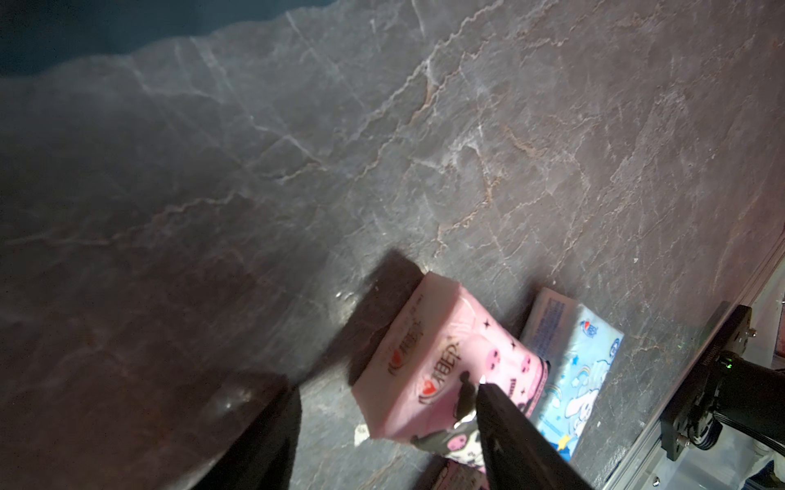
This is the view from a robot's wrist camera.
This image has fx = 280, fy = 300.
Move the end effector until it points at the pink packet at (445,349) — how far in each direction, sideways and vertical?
right 18 mm, then up 19 mm
